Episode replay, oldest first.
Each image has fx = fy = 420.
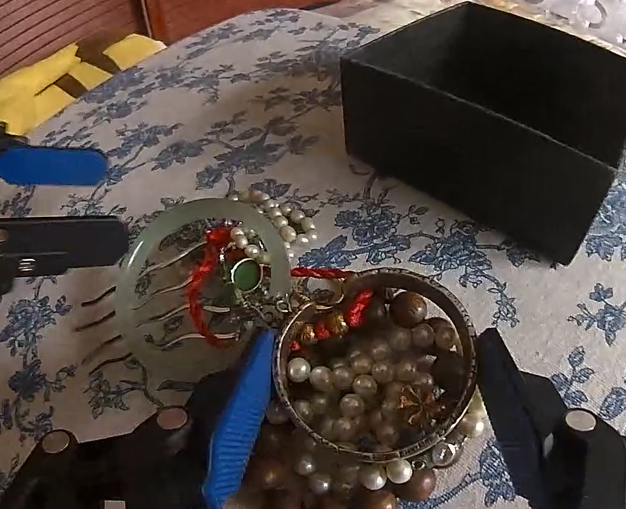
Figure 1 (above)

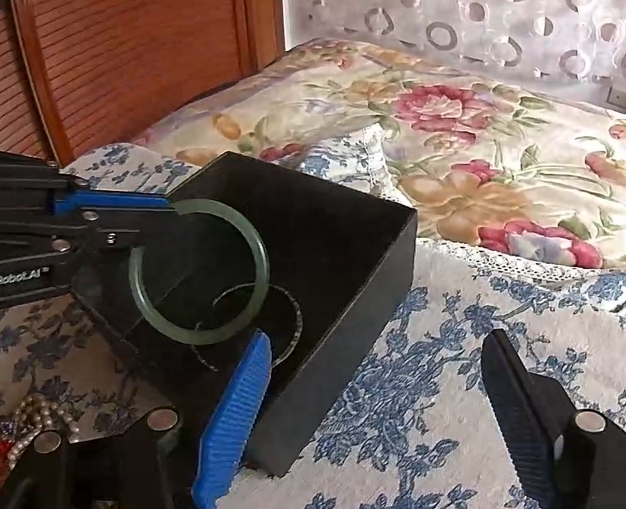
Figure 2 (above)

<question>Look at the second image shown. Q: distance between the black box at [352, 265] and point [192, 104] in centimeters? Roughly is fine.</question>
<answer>91</answer>
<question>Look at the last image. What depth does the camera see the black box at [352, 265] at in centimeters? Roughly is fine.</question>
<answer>22</answer>
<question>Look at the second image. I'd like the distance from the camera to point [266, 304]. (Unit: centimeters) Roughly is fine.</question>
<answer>22</answer>
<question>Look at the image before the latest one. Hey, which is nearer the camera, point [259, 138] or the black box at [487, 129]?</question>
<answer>black box at [487, 129]</answer>
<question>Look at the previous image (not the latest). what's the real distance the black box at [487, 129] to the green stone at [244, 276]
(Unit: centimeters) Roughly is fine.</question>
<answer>10</answer>
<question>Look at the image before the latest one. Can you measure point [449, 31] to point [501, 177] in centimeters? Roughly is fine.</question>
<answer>13</answer>
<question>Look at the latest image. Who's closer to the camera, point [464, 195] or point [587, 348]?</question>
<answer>point [587, 348]</answer>
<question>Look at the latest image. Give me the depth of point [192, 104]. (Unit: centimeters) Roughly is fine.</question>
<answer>98</answer>
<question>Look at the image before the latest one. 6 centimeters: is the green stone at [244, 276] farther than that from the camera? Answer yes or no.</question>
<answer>Yes.</answer>
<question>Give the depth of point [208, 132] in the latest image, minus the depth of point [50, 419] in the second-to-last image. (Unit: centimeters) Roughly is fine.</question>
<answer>72</answer>
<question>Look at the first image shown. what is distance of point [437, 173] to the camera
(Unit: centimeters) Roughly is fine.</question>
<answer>18</answer>
